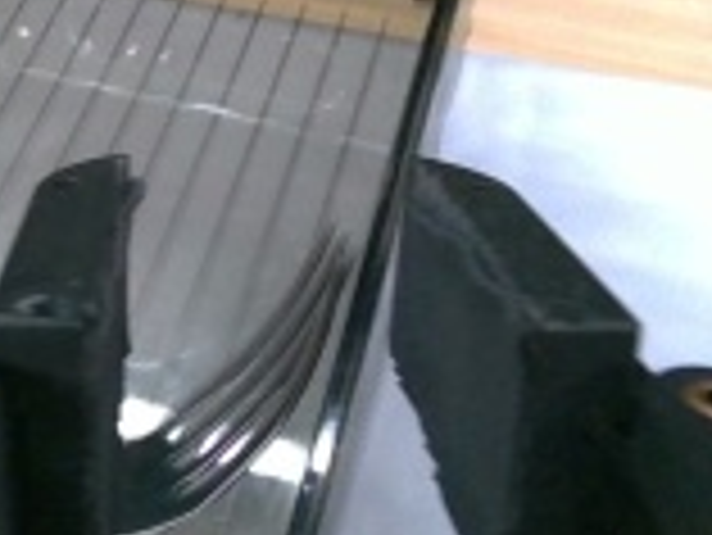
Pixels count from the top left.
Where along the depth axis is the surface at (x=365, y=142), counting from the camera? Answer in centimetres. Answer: around 22.2 centimetres
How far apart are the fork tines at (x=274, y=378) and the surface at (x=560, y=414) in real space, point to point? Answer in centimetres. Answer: around 12.1 centimetres
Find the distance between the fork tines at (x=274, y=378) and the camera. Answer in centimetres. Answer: around 19.4 centimetres
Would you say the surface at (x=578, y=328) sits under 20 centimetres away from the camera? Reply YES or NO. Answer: YES
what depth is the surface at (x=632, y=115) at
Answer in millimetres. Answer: around 227 millimetres
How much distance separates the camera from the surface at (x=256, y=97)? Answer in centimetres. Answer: around 22.7 centimetres
